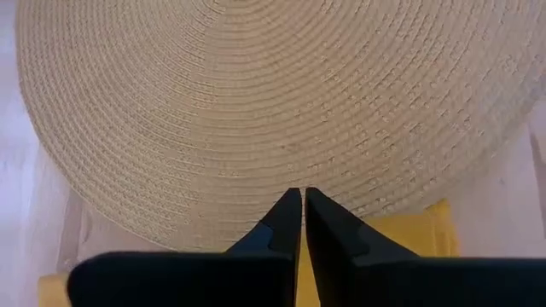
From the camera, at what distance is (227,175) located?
0.528 ft

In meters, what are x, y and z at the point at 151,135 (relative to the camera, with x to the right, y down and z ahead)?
(-0.079, -0.014, 0.175)

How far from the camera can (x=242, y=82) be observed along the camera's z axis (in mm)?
170

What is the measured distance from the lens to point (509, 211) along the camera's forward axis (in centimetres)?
13.2

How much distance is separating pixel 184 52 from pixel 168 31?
0.071 ft

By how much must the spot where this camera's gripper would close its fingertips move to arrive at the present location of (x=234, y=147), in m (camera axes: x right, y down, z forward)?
(-0.034, -0.025, 0.053)

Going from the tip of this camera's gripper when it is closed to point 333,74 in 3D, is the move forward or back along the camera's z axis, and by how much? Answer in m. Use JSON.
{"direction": "forward", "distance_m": 0.049}

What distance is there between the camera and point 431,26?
0.500 ft

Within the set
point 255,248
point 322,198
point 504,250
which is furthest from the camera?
point 504,250

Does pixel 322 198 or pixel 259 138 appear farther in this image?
pixel 259 138

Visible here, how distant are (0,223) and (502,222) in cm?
30.7

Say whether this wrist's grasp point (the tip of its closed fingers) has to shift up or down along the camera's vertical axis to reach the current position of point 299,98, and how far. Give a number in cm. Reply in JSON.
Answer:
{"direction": "up", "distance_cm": 5.3}

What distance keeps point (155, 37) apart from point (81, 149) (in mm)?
90

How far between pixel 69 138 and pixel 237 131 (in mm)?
120

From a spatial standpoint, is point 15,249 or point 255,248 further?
point 15,249

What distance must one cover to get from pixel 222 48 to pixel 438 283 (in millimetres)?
174

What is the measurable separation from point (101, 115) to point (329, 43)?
15.6 centimetres

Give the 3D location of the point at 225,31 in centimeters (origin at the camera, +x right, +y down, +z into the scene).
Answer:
(-3.2, -8.1, 17.8)

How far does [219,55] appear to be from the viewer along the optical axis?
0.578 ft

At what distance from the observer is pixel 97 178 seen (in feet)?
0.580

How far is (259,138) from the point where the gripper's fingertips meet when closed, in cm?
6.2

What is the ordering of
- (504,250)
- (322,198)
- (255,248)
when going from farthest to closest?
(504,250), (322,198), (255,248)

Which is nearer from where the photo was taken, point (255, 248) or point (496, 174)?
point (255, 248)

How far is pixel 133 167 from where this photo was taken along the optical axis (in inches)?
6.82

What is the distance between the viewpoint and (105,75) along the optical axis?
190mm

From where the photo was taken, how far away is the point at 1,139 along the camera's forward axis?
0.668 ft

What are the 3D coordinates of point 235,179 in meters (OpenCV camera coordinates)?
(-0.023, 0.013, 0.160)
